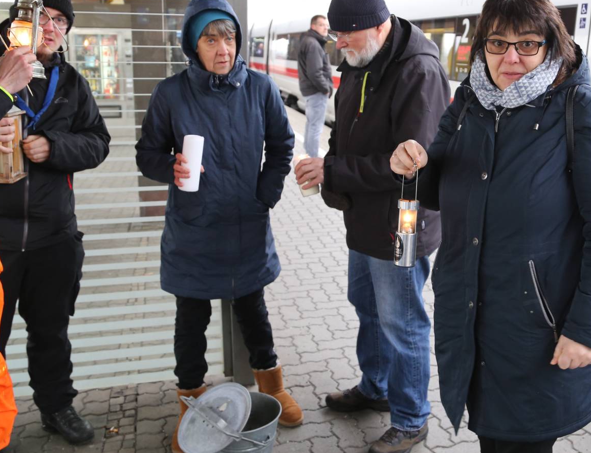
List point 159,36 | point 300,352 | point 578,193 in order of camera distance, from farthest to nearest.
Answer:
1. point 300,352
2. point 159,36
3. point 578,193

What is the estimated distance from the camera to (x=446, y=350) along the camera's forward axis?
2343 millimetres

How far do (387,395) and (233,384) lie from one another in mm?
892

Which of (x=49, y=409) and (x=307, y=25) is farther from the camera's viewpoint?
(x=307, y=25)

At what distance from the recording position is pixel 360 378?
4111mm

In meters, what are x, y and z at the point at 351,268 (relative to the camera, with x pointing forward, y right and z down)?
(3.48, 0.29, 0.22)

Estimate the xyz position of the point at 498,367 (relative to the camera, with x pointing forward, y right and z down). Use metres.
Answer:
(2.18, 0.66, 0.46)

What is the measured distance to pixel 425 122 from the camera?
9.25ft

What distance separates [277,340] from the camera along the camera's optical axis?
15.5 feet

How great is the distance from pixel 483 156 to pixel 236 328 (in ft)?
6.98

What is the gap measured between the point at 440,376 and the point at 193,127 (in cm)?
159

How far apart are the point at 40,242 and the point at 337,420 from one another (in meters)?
1.80

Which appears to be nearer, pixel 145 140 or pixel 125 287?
pixel 145 140

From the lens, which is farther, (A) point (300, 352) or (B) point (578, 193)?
(A) point (300, 352)

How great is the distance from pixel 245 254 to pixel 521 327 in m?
1.55

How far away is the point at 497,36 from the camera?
206 centimetres

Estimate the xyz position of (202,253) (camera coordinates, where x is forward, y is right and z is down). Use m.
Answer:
(3.23, -0.45, 0.13)

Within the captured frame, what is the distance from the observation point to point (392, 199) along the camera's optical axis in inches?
118

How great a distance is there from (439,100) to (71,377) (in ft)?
8.71

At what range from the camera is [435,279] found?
7.80 ft

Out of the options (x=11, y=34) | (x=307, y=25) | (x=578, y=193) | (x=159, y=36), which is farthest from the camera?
(x=307, y=25)

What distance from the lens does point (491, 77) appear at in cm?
214

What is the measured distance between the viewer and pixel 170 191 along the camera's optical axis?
3.36m
